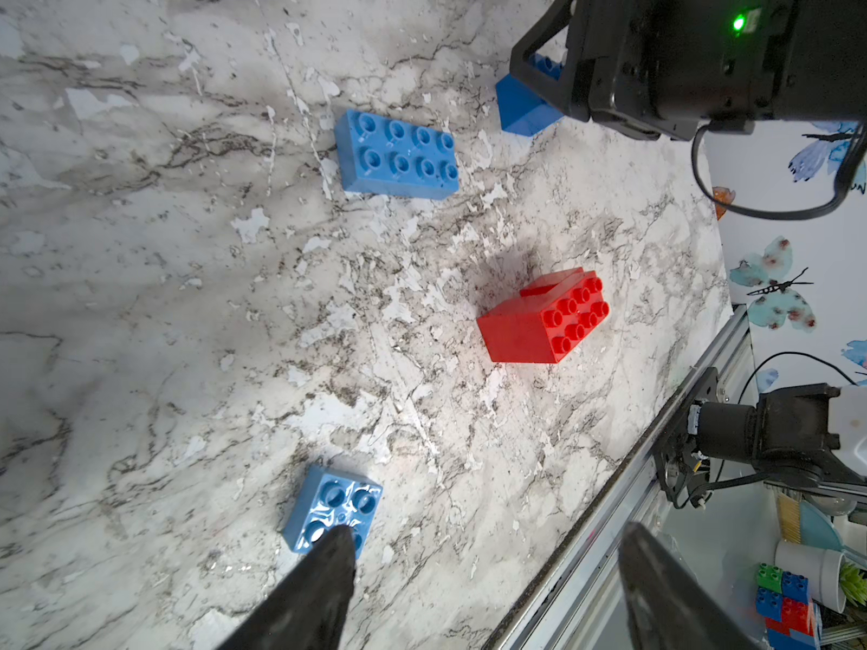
The remaining forward travel before the fingers are even with the small blue brick at (341, 497) is 5.6 centimetres.
The left/right gap between the gripper fingers and the small blue brick at (341, 497) measures 6.4 centimetres to the left.
